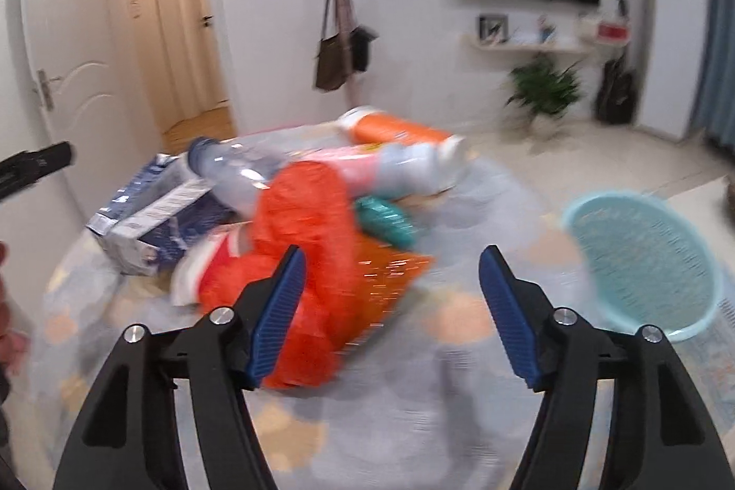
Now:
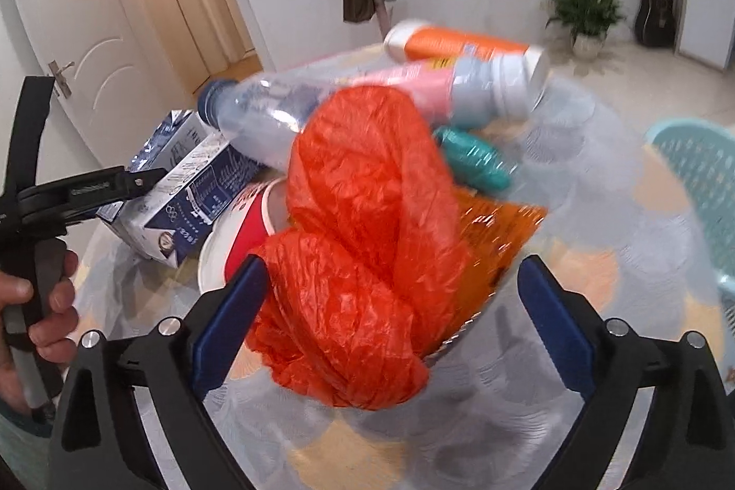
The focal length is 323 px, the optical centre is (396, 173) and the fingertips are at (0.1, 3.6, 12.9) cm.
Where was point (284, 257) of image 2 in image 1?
[245, 269]
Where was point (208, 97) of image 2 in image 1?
[194, 150]
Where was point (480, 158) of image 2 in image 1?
[392, 221]
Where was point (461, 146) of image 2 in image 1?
[377, 211]
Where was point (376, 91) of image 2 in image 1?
[318, 166]
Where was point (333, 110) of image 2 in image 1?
[288, 177]
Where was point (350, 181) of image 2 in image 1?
[293, 224]
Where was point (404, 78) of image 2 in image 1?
[342, 156]
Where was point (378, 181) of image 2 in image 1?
[311, 225]
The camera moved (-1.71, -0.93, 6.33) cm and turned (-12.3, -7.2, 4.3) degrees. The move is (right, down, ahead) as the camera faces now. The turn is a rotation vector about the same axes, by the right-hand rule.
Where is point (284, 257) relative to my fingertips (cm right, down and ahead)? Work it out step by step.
In image 1: (245, 269)
Lens distortion: too large to triangulate
Depth ≈ 11.1 cm
Right of the camera ≈ -4.1 cm
Down from the camera ≈ 3.1 cm
Offset = (right, down, depth) - fingertips = (-4.1, 3.1, 11.1) - (0.1, 3.6, 12.9) = (-4.2, -0.5, -1.8) cm
Would the fingertips close on that exact spot? maybe
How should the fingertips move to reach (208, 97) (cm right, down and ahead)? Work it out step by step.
In image 1: (194, 150)
Lens distortion: too large to triangulate
Depth ≈ 20.3 cm
Right of the camera ≈ -13.8 cm
Down from the camera ≈ -5.6 cm
Offset = (right, down, depth) - fingertips = (-13.8, -5.6, 20.3) - (0.1, 3.6, 12.9) = (-13.9, -9.2, 7.4) cm
Would the fingertips close on that exact spot? no
